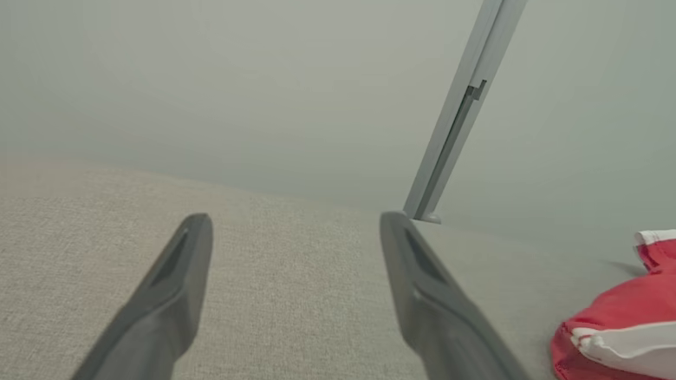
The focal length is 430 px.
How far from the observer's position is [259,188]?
2.438ft

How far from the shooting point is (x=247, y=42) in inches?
24.87

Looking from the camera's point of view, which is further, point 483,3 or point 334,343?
point 483,3

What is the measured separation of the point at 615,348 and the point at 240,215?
29.2 centimetres

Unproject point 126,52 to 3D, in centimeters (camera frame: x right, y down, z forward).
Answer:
(-31.6, -20.5, 60.9)

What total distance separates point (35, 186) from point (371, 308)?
0.999 ft

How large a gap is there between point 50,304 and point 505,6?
0.708 meters

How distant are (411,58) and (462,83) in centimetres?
10.1

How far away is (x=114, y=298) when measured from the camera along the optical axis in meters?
0.259

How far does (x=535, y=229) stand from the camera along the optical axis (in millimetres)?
879

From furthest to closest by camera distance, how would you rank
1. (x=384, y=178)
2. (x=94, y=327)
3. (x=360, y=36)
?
(x=384, y=178) > (x=360, y=36) > (x=94, y=327)

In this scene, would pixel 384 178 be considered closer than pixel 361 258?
No

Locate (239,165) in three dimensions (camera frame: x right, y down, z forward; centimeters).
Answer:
(-16.8, -4.0, 72.1)

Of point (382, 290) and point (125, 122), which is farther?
point (125, 122)

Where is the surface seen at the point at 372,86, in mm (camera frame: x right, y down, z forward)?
(55, -166, 694)

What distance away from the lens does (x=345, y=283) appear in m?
0.334

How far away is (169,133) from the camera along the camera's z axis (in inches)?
26.65

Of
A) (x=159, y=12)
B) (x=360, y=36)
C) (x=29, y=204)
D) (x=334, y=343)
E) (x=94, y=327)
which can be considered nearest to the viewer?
(x=94, y=327)

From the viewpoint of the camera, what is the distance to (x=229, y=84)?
2.153 ft

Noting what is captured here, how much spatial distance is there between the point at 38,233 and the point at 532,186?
0.792 meters

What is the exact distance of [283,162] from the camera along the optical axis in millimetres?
732

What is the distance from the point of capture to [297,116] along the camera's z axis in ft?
2.290

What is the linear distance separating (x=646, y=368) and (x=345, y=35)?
54.5cm
